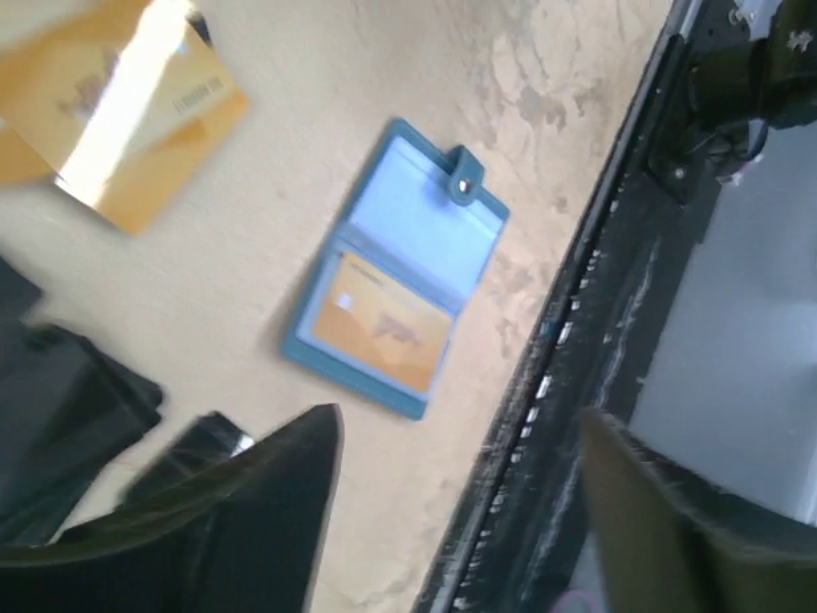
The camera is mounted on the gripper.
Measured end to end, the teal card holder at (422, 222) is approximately 159 mm.
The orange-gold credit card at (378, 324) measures 54 mm across.
